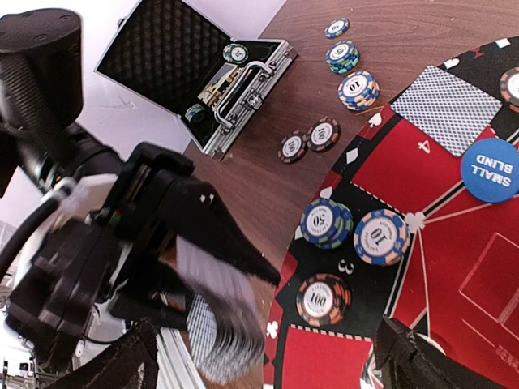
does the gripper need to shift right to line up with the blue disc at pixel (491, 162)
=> yes
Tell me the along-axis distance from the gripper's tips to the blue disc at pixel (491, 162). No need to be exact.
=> Estimated 8 cm.
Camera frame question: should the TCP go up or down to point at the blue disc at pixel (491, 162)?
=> Move up in the image.
